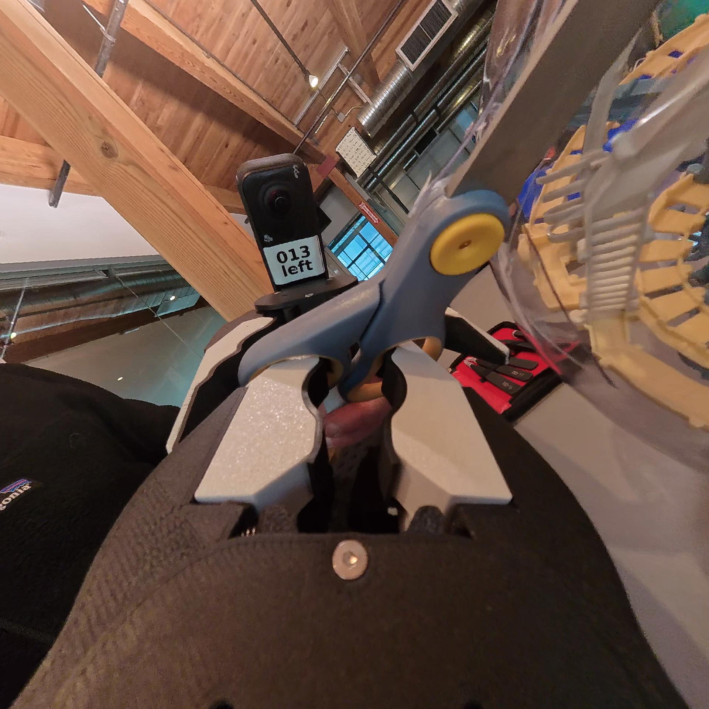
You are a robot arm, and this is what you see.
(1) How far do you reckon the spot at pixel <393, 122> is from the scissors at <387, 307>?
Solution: Somewhere around 6.02m.
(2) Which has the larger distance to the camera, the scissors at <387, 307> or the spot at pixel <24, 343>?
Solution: It's the spot at pixel <24, 343>.
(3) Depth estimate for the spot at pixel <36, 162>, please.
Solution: The depth is 2.14m.
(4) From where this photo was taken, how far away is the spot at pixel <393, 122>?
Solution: The spot at pixel <393, 122> sits about 4.78m away.
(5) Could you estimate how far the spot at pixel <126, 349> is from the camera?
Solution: The spot at pixel <126, 349> sits about 3.08m away.
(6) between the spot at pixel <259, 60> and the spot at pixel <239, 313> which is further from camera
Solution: The spot at pixel <259, 60> is further away.
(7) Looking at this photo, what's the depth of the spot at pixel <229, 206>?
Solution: Approximately 4.10m.
